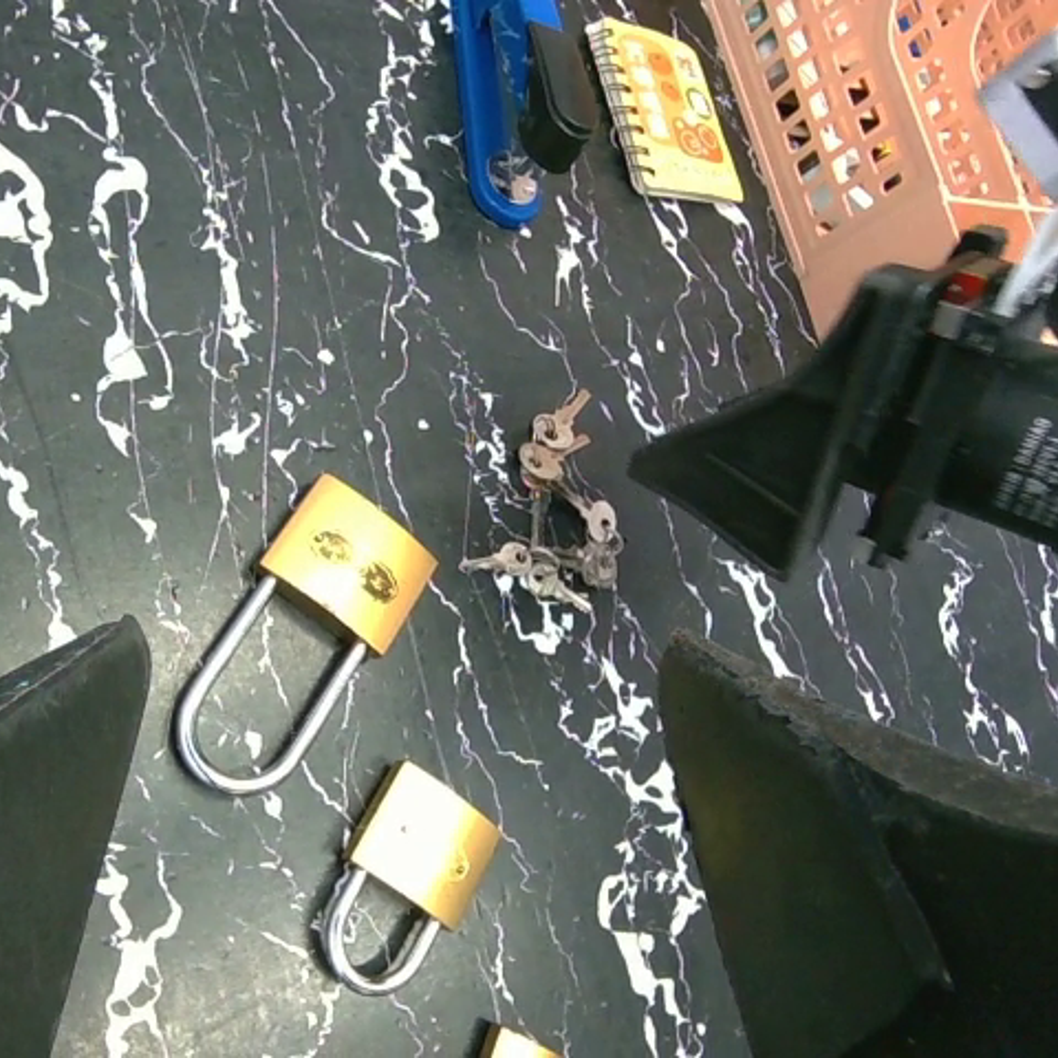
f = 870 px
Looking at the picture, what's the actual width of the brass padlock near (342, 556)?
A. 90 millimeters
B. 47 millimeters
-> B.
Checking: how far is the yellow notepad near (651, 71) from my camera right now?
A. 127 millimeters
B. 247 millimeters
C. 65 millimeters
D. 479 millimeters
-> D.
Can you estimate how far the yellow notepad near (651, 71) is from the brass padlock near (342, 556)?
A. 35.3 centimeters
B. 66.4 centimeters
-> A.
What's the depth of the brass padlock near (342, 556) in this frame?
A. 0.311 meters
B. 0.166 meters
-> A.
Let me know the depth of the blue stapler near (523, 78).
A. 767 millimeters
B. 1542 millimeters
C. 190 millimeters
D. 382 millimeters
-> D.
